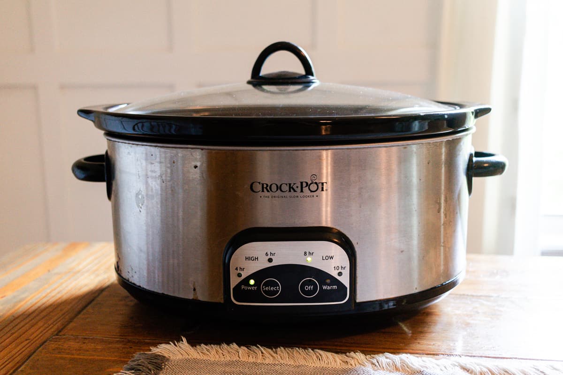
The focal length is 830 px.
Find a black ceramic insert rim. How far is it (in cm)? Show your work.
Position in the image: (286, 125)
Edges: (84, 117), (489, 108)
Size in pixels = sqrt((489 - 84)^2 + (117 - 108)^2) = 405 px
Real size ≈ 38.3 cm
Distance = focal length * real size / size in pixels = 830 * 38.3 / 405 = 78.5 cm
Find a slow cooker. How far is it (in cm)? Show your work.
Position in the image: (288, 194)
Edges: (75, 174), (498, 174)
Size in pixels = 498 - 75 = 423 px
Real size ≈ 41.6 cm
Distance = focal length * real size / size in pixels = 830 * 41.6 / 423 = 81.6 cm
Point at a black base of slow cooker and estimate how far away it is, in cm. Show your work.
Position in the image: (355, 311)
Edges: (121, 286), (462, 278)
Size in pixels = sqrt((462 - 121)^2 + (286 - 278)^2) = 341 px
Real size ≈ 34.6 cm
Distance = focal length * real size / size in pixels = 830 * 34.6 / 341 = 84.2 cm
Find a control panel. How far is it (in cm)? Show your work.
Position in the image: (289, 273)
Edges: (228, 273), (350, 273)
Size in pixels = 350 - 228 = 122 px
Real size ≈ 11.8 cm
Distance = focal length * real size / size in pixels = 830 * 11.8 / 122 = 80.3 cm
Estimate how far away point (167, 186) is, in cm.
82.7
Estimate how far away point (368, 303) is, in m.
0.83
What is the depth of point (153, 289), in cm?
86.5
